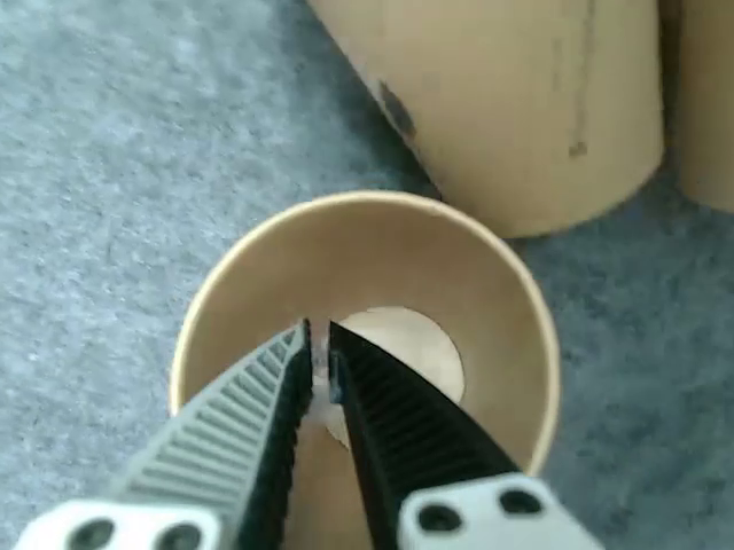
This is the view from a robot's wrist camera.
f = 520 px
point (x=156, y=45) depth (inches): 5.3
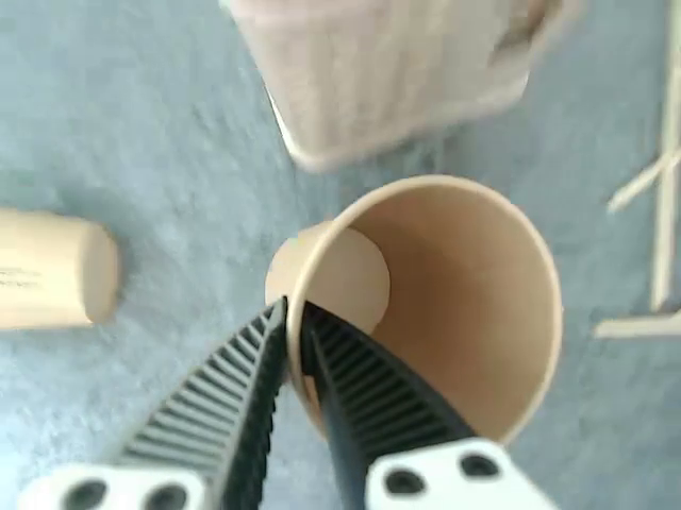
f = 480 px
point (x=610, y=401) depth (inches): 10.1
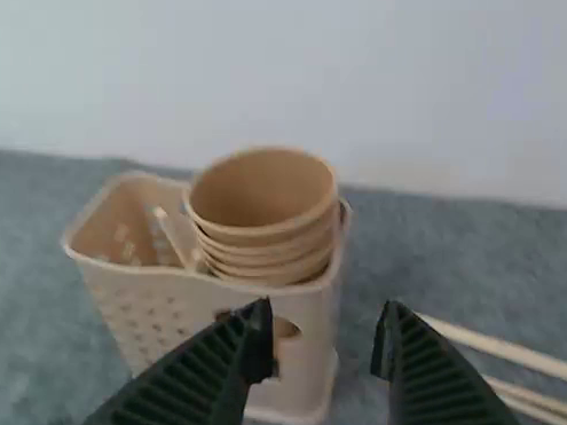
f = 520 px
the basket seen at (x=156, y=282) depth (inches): 11.7
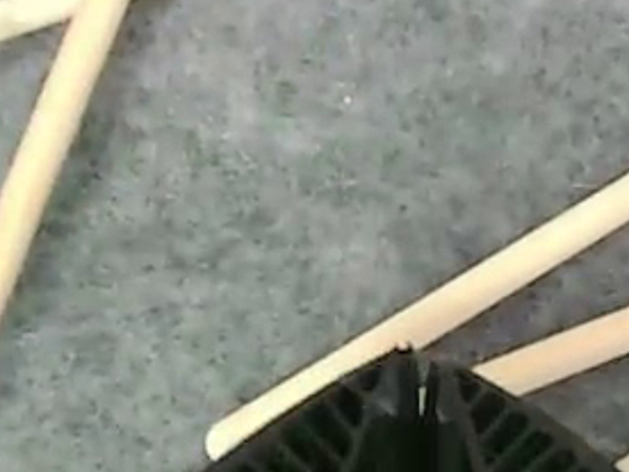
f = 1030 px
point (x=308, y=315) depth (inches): 5.7
